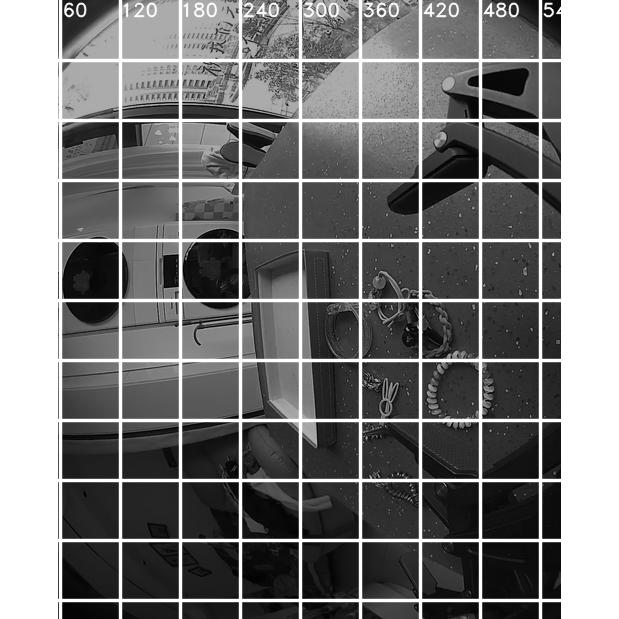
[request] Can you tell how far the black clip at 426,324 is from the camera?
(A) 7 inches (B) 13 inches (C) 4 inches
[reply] A
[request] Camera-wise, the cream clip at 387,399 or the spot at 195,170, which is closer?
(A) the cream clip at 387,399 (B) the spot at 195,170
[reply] A
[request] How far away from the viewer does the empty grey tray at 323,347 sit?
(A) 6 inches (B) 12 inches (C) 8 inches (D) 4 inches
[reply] B
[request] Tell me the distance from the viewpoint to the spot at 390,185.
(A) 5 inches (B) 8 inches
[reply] B
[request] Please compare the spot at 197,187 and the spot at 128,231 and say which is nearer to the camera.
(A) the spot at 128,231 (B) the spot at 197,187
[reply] A
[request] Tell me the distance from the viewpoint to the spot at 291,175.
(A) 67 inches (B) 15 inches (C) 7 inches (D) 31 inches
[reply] B
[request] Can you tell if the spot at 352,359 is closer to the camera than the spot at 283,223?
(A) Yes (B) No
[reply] A
